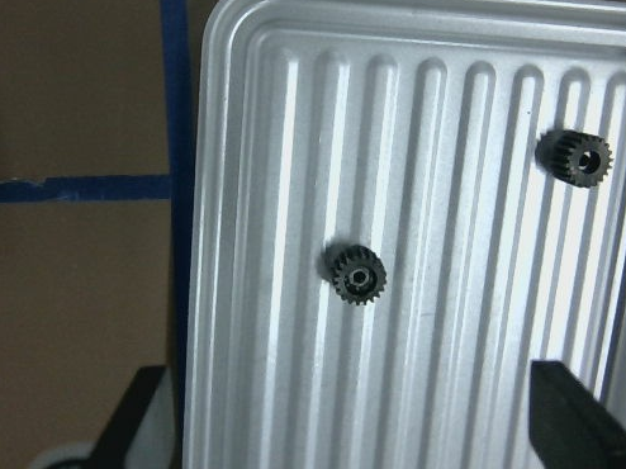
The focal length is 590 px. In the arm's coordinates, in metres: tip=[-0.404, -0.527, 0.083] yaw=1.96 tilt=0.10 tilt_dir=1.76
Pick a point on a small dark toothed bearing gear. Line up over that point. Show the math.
Small dark toothed bearing gear: pixel (357, 269)
Spot straight below the gripper: (314, 286)
Gap right in the picture ≈ 0.016 m
Gap up in the picture ≈ 0.008 m
Picture right, in the arm's axes = (cos(yaw), sin(yaw)) = (cos(1.96), sin(1.96)) = (-0.379, 0.925)
Picture up, in the arm's axes = (-sin(yaw), cos(yaw)) = (-0.925, -0.379)
Move = gap right × picture right + gap up × picture up = 0.016 × (-0.379, 0.925) + 0.008 × (-0.925, -0.379) = (-0.013, 0.012) m
New position = tip + move = (-0.404, -0.527) + (-0.013, 0.012) = (-0.417, -0.515) m
Length of the move = √((-0.013)² + 0.012²) = 0.018 m
Lined up before the move (within 0.02 m)? 0.018 < 0.02, so yes
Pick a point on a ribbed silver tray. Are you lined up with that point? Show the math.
Ribbed silver tray: pixel (378, 113)
Spot straight below the gripper: (314, 286)
Gap right in the picture ≈ 0.027 m
Gap up in the picture ≈ 0.070 m
Picture right, in the arm's axes = (cos(yaw), sin(yaw)) = (cos(1.96), sin(1.96)) = (-0.379, 0.925)
Picture up, in the arm's axes = (-sin(yaw), cos(yaw)) = (-0.925, -0.379)
Move = gap right × picture right + gap up × picture up = 0.027 × (-0.379, 0.925) + 0.070 × (-0.925, -0.379) = (-0.075, -0.002) m
New position = tip + move = (-0.404, -0.527) + (-0.075, -0.002) = (-0.479, -0.529) m
Length of the move = √((-0.075)² + (-0.002)²) = 0.075 m
Lined up (within 0.02 m)? 0.075 ≥ 0.02, so no
